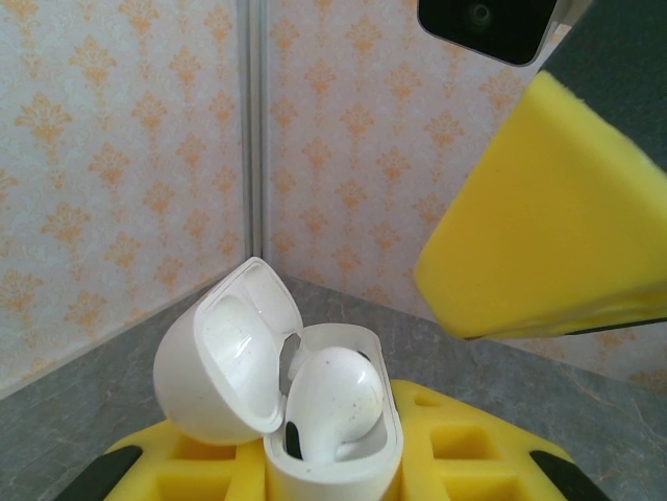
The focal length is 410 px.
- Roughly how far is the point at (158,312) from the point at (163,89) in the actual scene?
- approximately 328 millimetres
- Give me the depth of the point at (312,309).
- approximately 653 millimetres
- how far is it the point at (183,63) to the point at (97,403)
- approximately 472 millimetres
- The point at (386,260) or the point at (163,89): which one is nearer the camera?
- the point at (163,89)
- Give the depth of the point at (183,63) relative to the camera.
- approximately 601 millimetres
